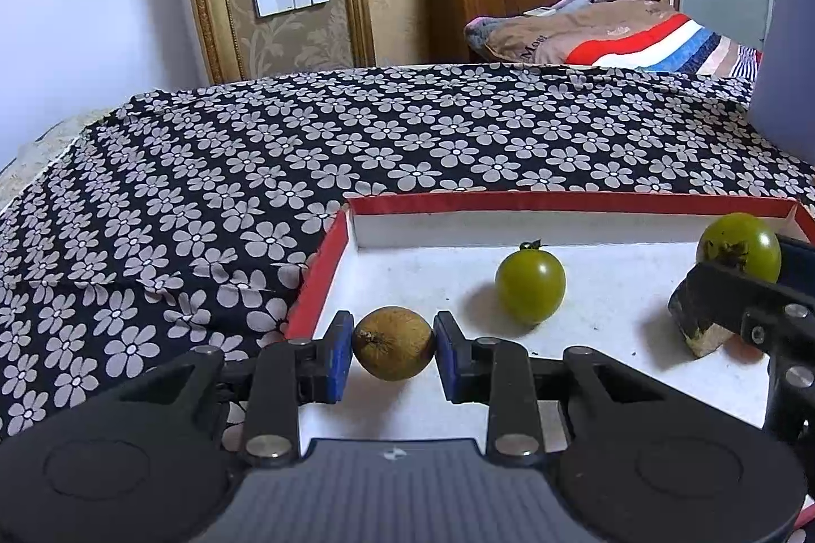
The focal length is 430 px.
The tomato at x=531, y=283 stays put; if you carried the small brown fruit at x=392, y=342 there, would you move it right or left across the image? right
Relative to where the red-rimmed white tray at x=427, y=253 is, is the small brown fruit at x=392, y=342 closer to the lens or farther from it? closer
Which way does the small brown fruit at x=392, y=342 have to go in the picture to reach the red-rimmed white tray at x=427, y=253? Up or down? up
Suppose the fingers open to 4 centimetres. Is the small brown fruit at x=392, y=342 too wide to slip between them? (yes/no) no
